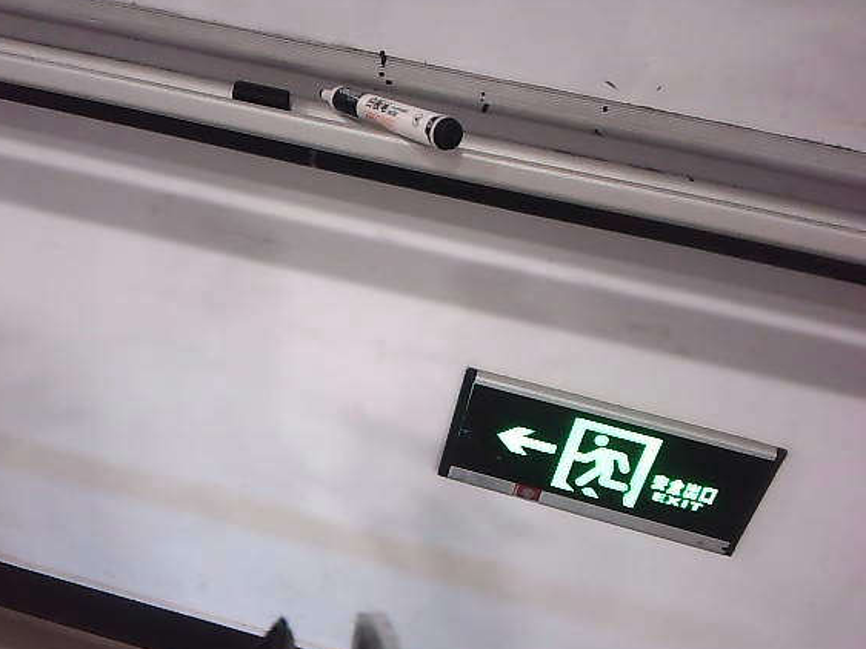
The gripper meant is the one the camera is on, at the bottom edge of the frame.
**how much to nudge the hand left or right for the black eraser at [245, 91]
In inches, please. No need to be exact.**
left: 3in

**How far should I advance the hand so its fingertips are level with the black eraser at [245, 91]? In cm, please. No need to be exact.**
around 38cm

